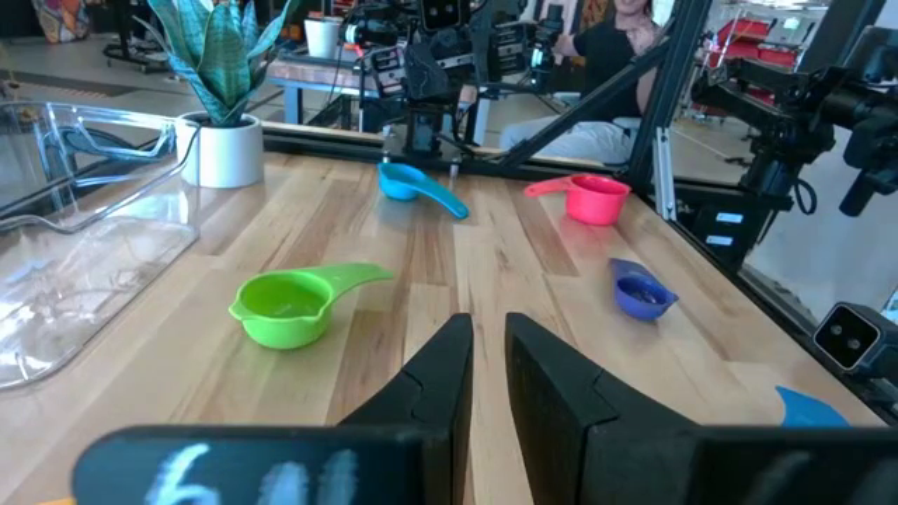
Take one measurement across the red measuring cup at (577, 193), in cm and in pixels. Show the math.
Actual size ≈ 10.9 cm
Edge pixels: (543, 181), (621, 209)
Size in the image = √((621 - 543)² + (209 - 181)²) = 83 px
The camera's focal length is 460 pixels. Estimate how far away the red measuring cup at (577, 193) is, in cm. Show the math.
Distance = focal length · actual size / size in the image = 460 · 10.9 / 83 = 60.4 cm
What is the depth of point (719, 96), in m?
0.86
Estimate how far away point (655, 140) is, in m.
0.72
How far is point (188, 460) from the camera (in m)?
0.04
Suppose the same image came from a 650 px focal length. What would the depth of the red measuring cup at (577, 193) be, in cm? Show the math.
Distance = focal length · actual size / size in the image = 650 · 10.9 / 83 = 85.4 cm
